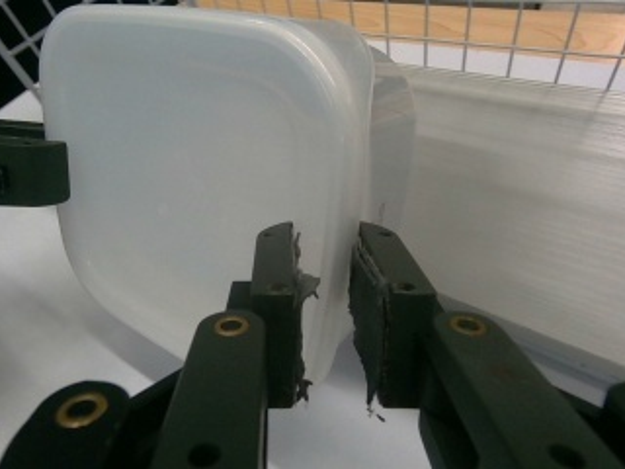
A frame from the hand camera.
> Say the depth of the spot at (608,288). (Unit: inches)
6.6in
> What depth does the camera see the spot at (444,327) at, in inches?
2.8in
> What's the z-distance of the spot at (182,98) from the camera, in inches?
4.5in
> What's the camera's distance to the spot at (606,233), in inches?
7.2in
